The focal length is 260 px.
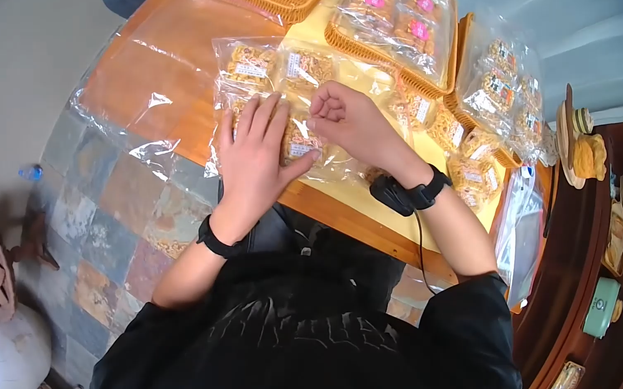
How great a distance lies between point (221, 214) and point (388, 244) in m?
0.265

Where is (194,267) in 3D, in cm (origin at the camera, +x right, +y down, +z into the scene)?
(-16.4, 10.1, 32.0)

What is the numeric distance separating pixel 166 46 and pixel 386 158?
1.312 ft

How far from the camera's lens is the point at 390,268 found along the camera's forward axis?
1.889 feet

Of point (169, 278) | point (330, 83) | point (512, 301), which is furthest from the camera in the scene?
point (512, 301)

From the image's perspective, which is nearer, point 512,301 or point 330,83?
point 330,83

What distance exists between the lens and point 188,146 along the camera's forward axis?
1.111ft

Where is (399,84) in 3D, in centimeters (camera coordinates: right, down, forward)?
(14.8, -18.4, 37.9)

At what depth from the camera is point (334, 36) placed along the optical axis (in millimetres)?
356

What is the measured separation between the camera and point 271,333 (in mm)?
261

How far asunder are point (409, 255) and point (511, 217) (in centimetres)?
32.0

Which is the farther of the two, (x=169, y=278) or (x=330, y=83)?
(x=169, y=278)

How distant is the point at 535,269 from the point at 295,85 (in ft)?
2.553

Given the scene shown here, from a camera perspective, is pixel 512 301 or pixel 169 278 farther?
pixel 512 301

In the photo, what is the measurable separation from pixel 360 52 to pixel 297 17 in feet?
0.402

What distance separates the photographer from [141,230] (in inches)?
37.67

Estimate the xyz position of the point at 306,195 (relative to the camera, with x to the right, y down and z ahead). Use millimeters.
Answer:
(-7, 1, 376)

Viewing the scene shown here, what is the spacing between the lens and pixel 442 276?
43.6 cm

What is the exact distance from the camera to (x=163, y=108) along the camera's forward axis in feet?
1.068

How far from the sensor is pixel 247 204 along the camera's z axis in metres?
0.306

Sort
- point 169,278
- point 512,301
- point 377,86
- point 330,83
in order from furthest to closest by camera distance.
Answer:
point 512,301 > point 377,86 > point 169,278 > point 330,83

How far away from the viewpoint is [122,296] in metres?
0.917

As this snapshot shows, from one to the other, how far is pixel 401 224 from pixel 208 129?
34.0cm
